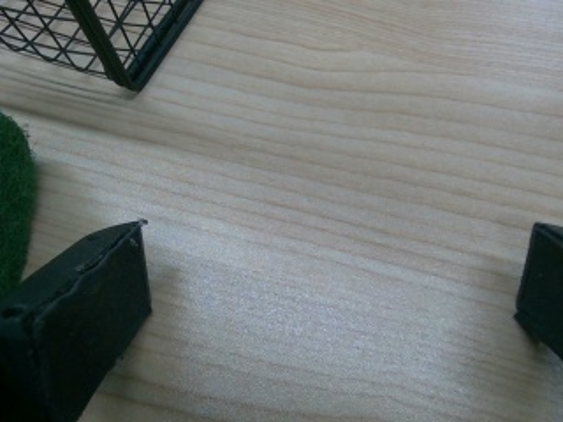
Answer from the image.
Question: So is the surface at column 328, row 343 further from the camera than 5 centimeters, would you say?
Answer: Yes.

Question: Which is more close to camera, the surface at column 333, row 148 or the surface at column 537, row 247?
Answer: The surface at column 537, row 247.

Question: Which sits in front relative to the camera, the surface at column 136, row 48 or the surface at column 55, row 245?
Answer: The surface at column 55, row 245.

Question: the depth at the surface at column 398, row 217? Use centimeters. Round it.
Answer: 11 centimeters.

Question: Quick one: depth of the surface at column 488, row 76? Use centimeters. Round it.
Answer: 13 centimeters.

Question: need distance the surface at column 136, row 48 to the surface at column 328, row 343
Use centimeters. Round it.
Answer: 12 centimeters.

